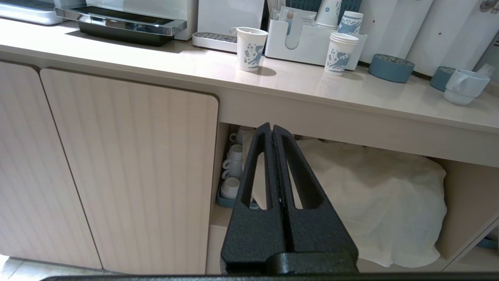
<question>When the white cloth at [382, 184] is moved to the white organiser at [309, 53], is the motion up or down in the image?</question>
<answer>up</answer>
<question>Which way should someone move the white cloth at [382, 184] so it appears centred left-to-right in the photo, with the camera unchanged?</question>
<answer>left</answer>
<question>Hey, quick question: would the white cup be too wide for the gripper if the fingers open to 1 in?</question>
<answer>Yes</answer>
